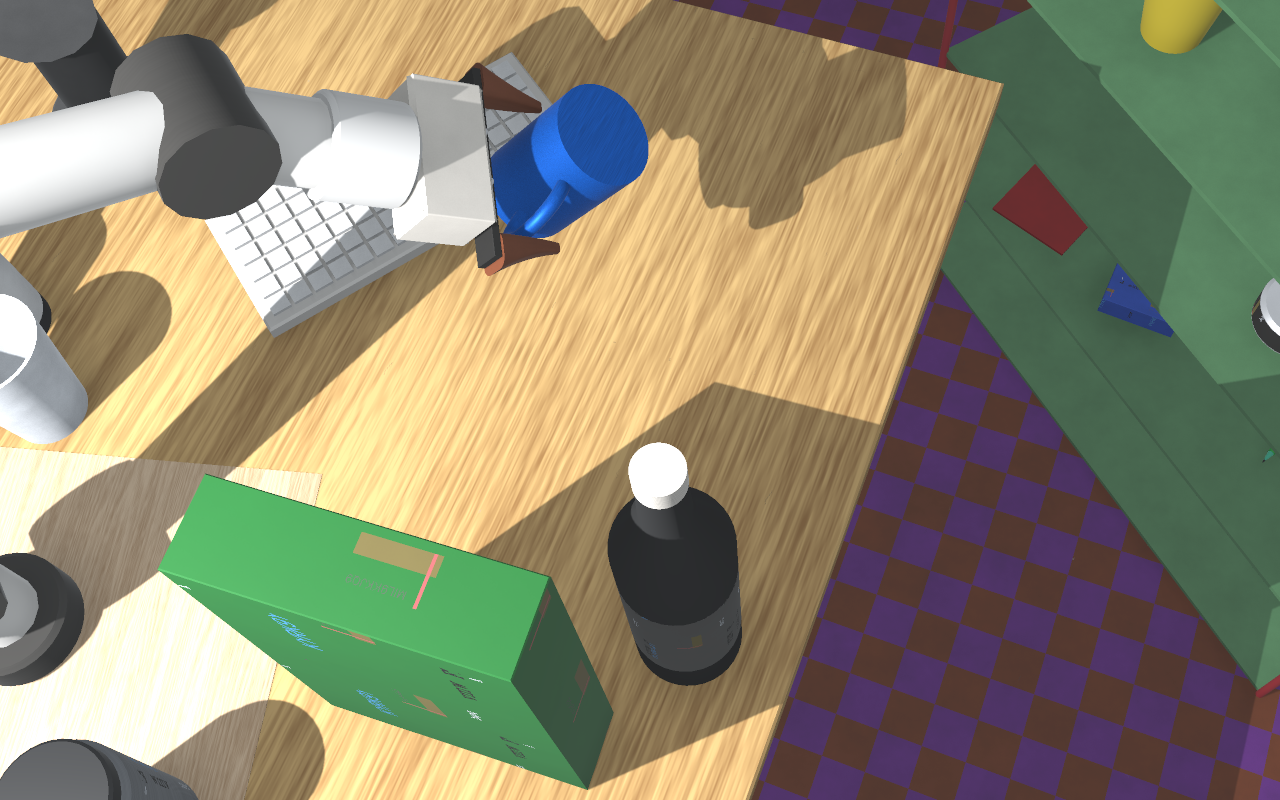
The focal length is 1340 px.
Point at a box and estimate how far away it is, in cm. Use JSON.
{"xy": [398, 626], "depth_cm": 65.1}
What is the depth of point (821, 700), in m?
1.589
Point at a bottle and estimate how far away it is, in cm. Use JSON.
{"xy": [676, 571], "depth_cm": 74.5}
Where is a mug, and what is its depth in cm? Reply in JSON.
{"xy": [568, 161], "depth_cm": 85.3}
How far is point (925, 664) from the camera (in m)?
1.597
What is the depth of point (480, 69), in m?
0.874
